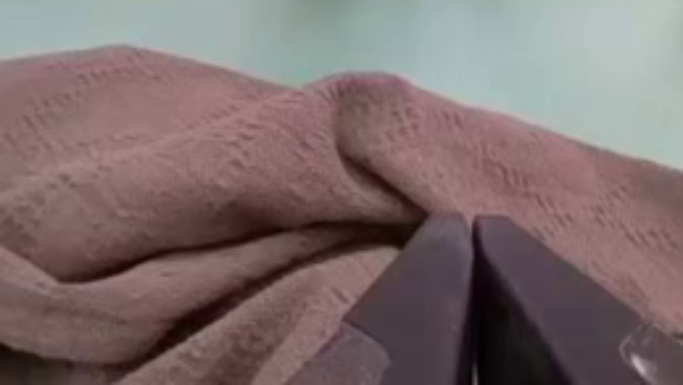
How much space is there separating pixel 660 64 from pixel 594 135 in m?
0.13

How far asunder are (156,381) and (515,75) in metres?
0.33

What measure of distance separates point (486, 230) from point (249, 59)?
442 mm

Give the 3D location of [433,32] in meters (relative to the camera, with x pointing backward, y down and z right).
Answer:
(-0.579, -0.110, 0.064)

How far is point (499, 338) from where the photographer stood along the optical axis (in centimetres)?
8.8

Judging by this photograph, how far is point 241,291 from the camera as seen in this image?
13.13 inches

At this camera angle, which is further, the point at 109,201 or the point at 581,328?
the point at 109,201

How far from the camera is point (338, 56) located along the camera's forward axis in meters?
0.54

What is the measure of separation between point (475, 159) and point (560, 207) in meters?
0.04

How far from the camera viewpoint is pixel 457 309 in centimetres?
7.9

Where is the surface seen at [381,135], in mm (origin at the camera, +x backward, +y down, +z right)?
(-345, -23, 16)

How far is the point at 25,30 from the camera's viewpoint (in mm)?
541

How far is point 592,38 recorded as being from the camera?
589 millimetres

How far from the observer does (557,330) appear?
74 mm

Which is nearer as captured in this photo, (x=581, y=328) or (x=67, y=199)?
(x=581, y=328)

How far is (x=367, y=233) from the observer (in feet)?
1.17

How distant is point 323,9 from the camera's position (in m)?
0.60

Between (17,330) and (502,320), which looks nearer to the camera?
(502,320)

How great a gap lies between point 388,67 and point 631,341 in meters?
0.47

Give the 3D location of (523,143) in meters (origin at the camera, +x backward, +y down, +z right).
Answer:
(-0.378, -0.022, 0.082)

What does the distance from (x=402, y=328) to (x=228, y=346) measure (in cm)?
23.2
